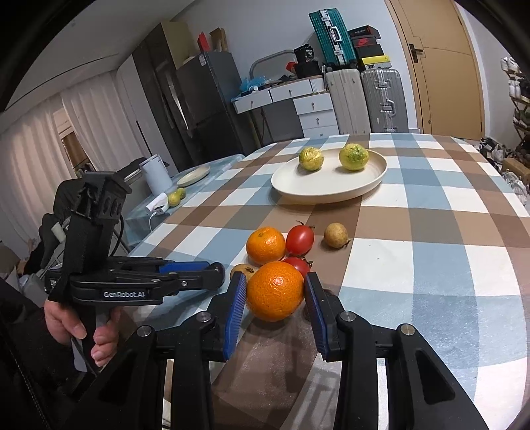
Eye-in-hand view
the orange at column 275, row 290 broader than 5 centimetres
no
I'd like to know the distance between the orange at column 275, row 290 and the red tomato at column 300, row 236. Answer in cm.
~10.1 centimetres
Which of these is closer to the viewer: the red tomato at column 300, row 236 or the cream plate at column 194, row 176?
the red tomato
